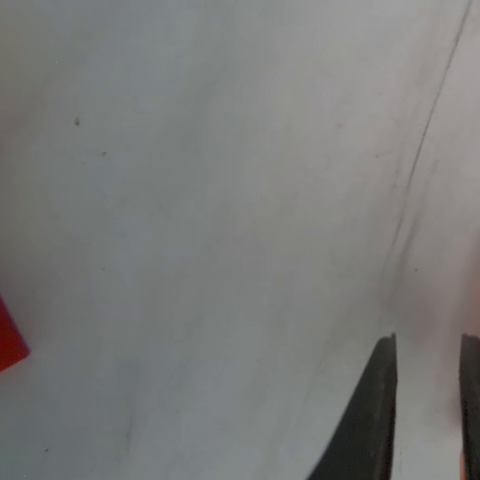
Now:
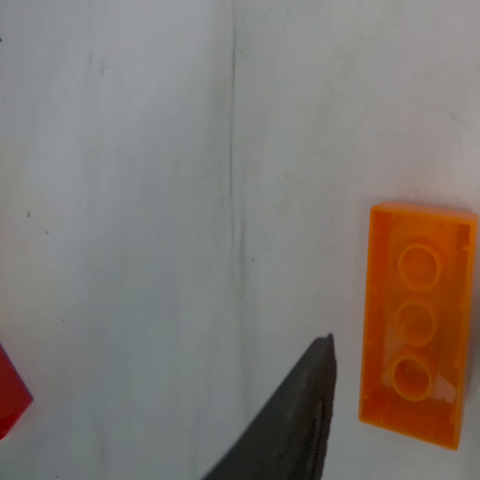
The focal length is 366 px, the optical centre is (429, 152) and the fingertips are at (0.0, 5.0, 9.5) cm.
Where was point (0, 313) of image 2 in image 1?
out of view
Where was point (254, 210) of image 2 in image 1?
[435, 213]
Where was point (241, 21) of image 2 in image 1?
out of view
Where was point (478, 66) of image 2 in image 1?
out of view
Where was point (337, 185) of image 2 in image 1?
out of view
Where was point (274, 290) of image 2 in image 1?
[434, 310]
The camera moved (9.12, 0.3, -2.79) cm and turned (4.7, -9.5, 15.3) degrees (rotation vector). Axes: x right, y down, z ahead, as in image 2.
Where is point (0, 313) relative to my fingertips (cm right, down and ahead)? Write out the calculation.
Same point in image 1: out of view, so can't triangulate
Depth: about 18.0 cm
Right of the camera: about -21.2 cm
Down from the camera: about 7.5 cm
Offset = (right, down, depth) - fingertips = (-21.2, 7.5, 18.0) - (0.0, 5.0, 9.5) = (-21.2, 2.5, 8.5) cm
If I closed now, would that point be between the fingertips? no
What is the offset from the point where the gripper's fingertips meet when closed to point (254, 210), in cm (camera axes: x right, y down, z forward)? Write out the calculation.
Same point in image 1: (435, 213)
Lens distortion: small
Without the rotation = (435, 213) rotated by (-4.7, 9.5, -15.3) degrees = (517, 233)
Disparity in x = 517 - 254 = 263 px
Pixels from centre = 517 - 429 = 88 px
Depth = (focal length * move right - pixels from centre * move ahead) / disparity = (366 * 9.12 - 88 * (-2.79)) / 263 = (3337.92 - (-245.52)) / 263 = 3583.44 / 263 = 13.6 cm
Right of the camera: about -6.5 cm
Down from the camera: about 2.0 cm
Offset = (right, down, depth) - fingertips = (-6.5, 2.0, 13.6) - (0.0, 5.0, 9.5) = (-6.5, -3.0, 4.1) cm
If I closed now, would that point be between the fingertips? no
